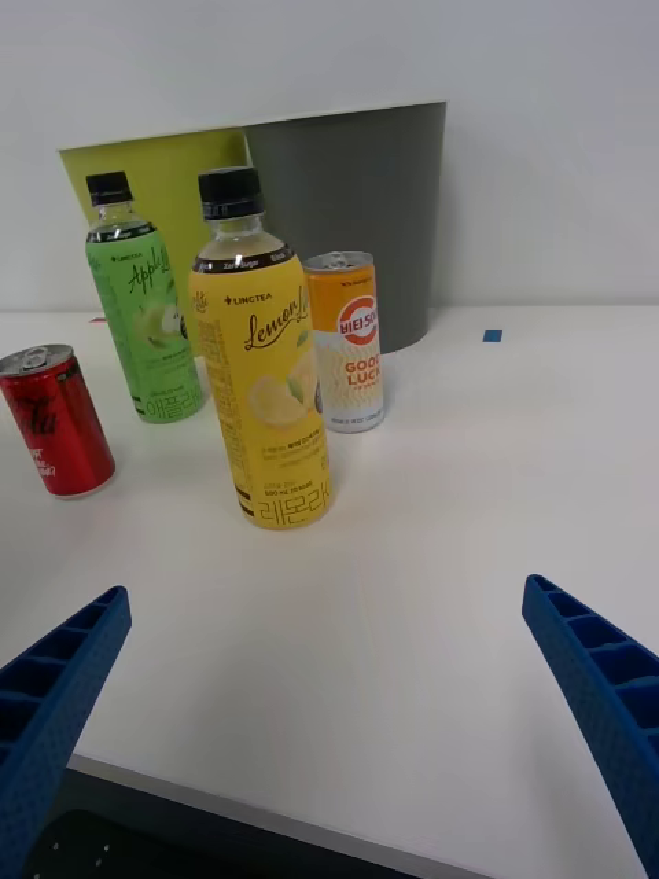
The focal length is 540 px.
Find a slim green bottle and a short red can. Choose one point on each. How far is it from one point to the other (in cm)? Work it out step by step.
Slim green bottle: pixel (143, 305), depth: about 43.7 cm
Short red can: pixel (55, 419), depth: about 37.0 cm
Difference in the image plane: about 10.3 cm
Depth difference = 43.7 - 37.0 = 6.7 cm
Distance = sqrt(difference in the image plane^2 + depth difference^2) = sqrt(10.3^2 + 6.7^2) = 12.3 cm
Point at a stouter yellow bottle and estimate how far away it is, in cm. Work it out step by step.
Position in the image: (268, 366)
Edges: (228, 169), (288, 528)
Apparent size = sqrt((288 - 228)^2 + (528 - 169)^2) = 364 px
Physical size: about 20.6 cm
Distance from the camera = focal length * physical size / apparent size = 540 * 20.6 / 364 = 30.6 cm
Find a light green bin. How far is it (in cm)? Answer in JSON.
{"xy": [166, 172], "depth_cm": 51.8}
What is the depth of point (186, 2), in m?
0.589
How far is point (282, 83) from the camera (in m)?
0.606
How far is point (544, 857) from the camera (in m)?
0.184
